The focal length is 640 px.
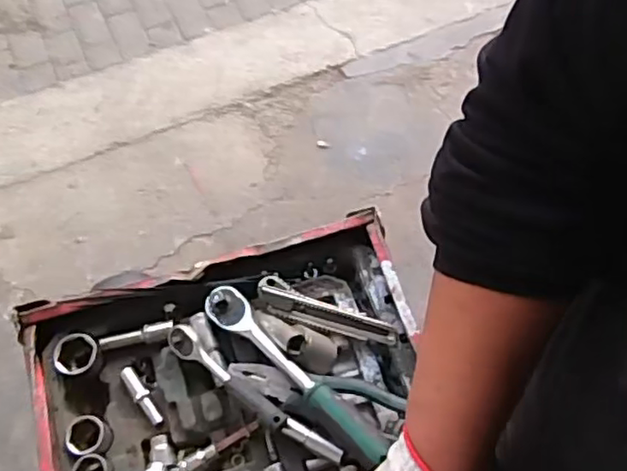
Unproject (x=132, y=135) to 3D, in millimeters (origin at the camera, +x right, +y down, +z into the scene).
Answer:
(-487, -268, 1727)

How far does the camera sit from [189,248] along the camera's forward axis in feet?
5.130

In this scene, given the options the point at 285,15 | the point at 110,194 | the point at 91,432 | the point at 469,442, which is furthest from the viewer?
the point at 285,15

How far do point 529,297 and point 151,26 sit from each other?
6.194ft

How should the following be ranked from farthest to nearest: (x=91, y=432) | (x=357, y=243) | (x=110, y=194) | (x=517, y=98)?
1. (x=110, y=194)
2. (x=357, y=243)
3. (x=91, y=432)
4. (x=517, y=98)

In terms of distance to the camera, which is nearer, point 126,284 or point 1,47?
point 126,284

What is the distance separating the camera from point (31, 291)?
1.513 metres

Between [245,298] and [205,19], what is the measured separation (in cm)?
157.4

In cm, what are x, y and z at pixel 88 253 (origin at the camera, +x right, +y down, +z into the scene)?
(-54.7, 4.3, 156.2)

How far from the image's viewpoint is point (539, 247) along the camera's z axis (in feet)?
1.144

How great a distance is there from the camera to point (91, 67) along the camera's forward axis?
1945 mm

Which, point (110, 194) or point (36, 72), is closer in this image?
point (110, 194)

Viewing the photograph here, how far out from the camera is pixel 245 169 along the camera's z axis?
165.7 centimetres

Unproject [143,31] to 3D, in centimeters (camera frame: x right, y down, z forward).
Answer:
(-53.1, -63.7, 200.6)

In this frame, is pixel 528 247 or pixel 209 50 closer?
pixel 528 247

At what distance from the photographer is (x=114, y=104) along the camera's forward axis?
1.805m

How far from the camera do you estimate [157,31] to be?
78.60 inches

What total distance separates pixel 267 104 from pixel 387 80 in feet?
1.127

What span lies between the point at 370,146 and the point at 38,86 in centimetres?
100.5

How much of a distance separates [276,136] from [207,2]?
0.632 metres

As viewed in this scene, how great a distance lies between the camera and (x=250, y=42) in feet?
6.399

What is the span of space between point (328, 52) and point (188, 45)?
0.436 m

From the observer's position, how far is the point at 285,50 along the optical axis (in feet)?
6.224
